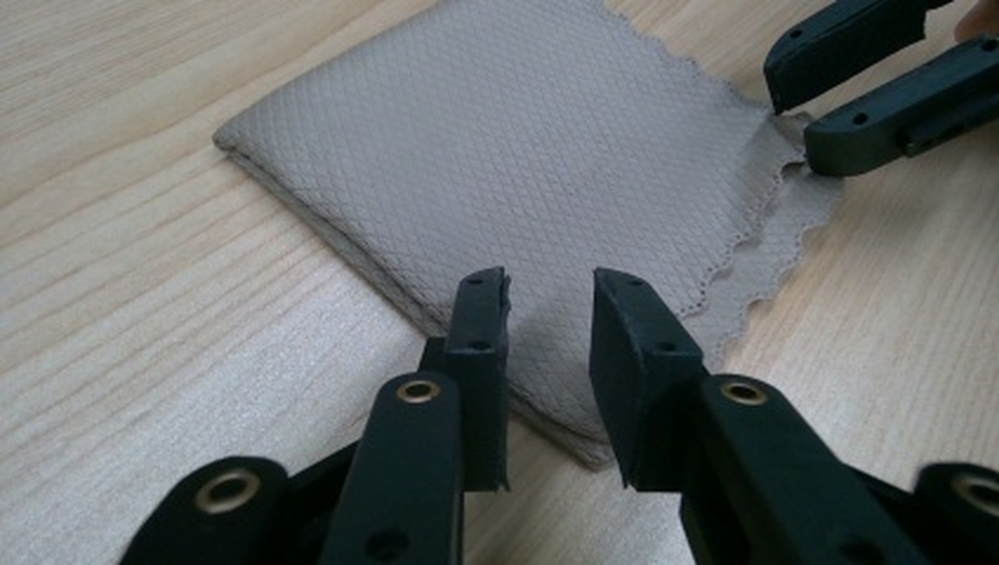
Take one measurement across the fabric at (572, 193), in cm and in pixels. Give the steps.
Physical size ≈ 13.2 cm
Opposite edges: (389, 33), (733, 333)
Apparent size = √((733 - 389)² + (333 - 33)²) = 456 px
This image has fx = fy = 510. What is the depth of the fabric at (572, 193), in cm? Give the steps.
Distance = focal length · physical size / apparent size = 510 · 13.2 / 456 = 14.8 cm
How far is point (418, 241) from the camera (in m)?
0.12
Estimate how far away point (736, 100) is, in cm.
16.6
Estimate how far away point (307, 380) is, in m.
0.11
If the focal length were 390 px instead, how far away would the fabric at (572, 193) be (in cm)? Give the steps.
Distance = focal length · physical size / apparent size = 390 · 13.2 / 456 = 11.3 cm
